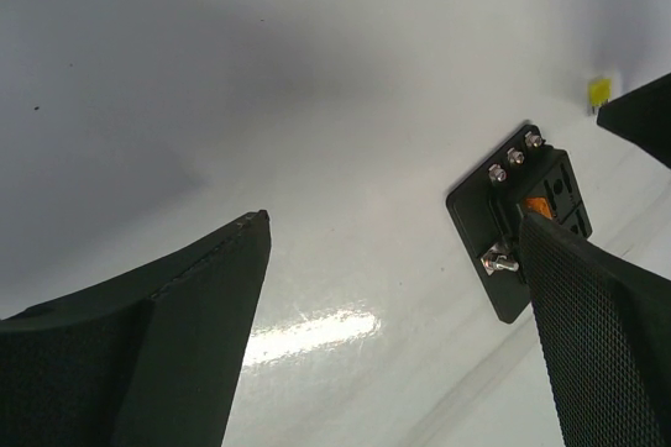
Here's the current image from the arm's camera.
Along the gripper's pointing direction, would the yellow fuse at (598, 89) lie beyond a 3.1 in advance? Yep.
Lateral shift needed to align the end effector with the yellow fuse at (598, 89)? Right by 5.1 in.
